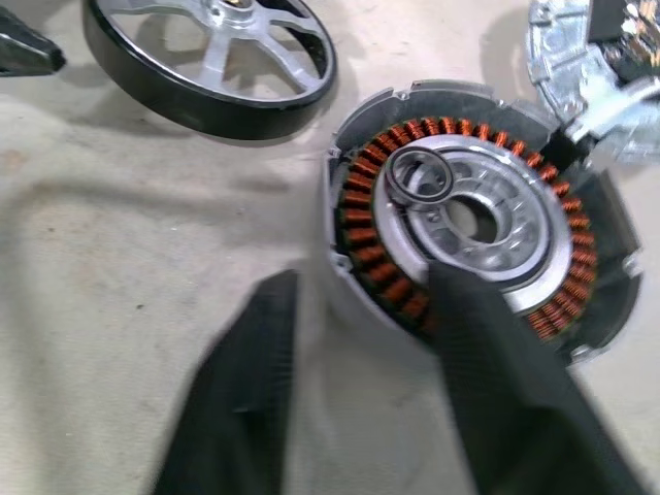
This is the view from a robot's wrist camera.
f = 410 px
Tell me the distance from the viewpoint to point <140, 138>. 5.4 inches
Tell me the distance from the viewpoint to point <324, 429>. 4.3 inches
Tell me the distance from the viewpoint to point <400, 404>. 4.5 inches
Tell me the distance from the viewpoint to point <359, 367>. 4.6 inches
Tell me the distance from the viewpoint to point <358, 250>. 4.4 inches
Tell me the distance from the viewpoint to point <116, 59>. 4.4 inches
